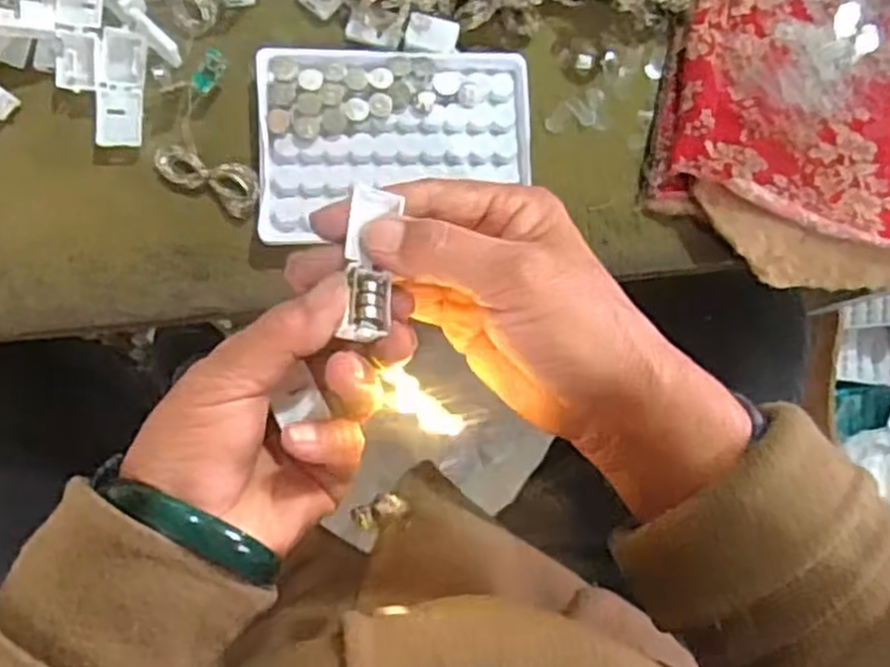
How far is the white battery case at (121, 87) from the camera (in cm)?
35.8
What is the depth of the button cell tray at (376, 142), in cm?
37.0
